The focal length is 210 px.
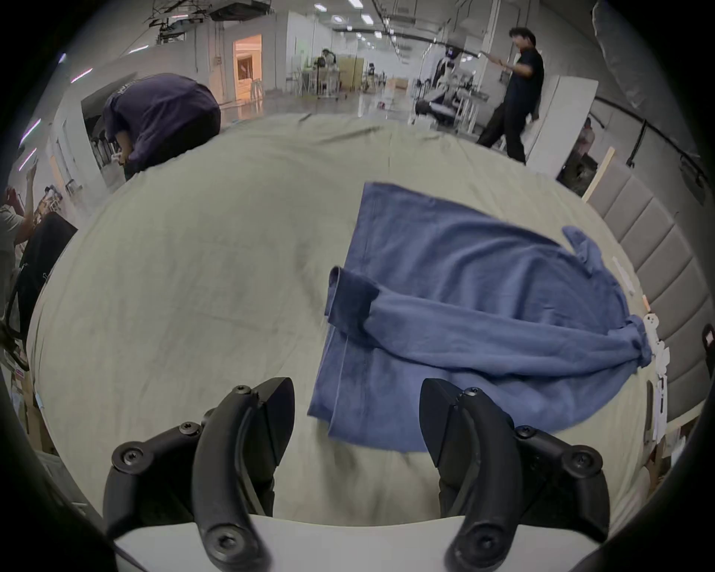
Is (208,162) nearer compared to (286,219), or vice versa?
(286,219)

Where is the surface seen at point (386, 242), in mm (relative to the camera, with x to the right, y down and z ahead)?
(30, -46, 215)

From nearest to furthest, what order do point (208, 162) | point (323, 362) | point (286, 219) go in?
1. point (323, 362)
2. point (286, 219)
3. point (208, 162)

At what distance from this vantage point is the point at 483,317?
0.16 metres

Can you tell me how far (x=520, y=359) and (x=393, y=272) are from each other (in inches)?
5.72

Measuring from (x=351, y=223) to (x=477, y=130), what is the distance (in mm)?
4786

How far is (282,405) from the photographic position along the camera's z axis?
89 mm

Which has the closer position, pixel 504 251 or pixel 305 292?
pixel 305 292

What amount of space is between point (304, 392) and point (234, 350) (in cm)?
6.3

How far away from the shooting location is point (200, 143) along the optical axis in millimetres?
436

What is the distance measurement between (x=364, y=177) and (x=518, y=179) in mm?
496

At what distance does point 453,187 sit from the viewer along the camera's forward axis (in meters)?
0.32

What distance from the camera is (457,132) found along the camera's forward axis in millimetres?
2621

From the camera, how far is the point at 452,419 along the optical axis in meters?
0.07

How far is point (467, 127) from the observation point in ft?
9.11

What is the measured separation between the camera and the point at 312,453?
10.8cm

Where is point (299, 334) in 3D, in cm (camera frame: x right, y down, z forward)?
(-4.4, 3.6, 15.4)

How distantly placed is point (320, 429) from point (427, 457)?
78 millimetres

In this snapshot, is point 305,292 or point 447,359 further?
point 305,292

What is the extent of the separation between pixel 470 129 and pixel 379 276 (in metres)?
4.27

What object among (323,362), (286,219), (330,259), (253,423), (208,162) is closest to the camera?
(253,423)

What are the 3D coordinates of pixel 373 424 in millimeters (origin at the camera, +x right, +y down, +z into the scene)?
(11, 92, 123)

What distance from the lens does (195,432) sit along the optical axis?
5.1 centimetres
